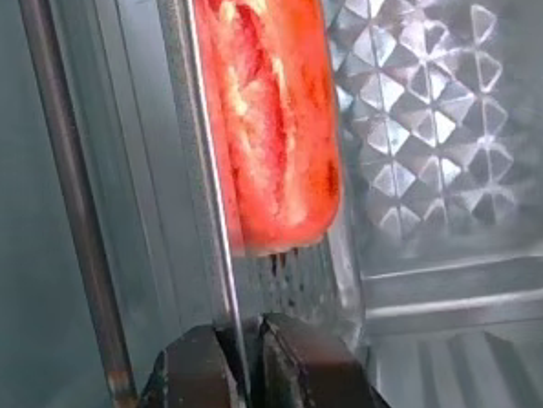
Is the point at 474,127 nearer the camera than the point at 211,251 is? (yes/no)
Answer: No.
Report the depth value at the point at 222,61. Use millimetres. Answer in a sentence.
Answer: Its depth is about 95 mm.
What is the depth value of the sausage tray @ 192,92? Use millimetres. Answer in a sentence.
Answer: The depth is 93 mm.
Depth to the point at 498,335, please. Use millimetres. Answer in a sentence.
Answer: It's about 295 mm away.
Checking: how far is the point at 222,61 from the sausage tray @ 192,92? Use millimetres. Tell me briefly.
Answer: About 6 mm apart.
